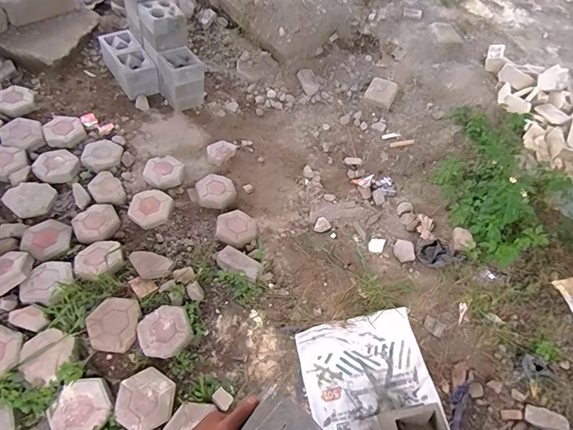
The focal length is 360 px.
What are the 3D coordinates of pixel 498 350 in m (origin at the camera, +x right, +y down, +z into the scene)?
(0.920, 0.587, 1.567)

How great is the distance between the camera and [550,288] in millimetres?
1677

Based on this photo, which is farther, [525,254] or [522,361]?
[525,254]

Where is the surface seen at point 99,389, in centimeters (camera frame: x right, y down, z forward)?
(-65.7, 61.0, 126.6)

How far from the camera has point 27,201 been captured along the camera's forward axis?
1.658 m

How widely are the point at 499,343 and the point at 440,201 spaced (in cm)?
73.4

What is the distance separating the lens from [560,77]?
2.076 metres

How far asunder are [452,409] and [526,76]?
1995mm

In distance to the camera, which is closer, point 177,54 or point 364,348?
point 364,348

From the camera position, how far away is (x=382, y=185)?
2.082 m

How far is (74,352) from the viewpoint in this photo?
131.2cm

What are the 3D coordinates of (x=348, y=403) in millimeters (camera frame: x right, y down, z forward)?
(240, 733, 1405)

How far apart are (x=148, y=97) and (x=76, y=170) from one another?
637mm

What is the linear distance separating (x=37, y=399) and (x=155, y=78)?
1.704m

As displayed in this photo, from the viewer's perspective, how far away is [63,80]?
204.2 cm

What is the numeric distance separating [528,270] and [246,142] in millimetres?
1615

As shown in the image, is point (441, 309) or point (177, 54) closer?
point (441, 309)

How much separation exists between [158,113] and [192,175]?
51.7cm

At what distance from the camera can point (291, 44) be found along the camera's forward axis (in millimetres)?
2386

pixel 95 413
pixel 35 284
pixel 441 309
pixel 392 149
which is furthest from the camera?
pixel 392 149

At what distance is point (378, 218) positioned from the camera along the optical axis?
1.949 m

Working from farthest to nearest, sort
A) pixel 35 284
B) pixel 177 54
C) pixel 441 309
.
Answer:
1. pixel 177 54
2. pixel 441 309
3. pixel 35 284

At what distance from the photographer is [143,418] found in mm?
1250
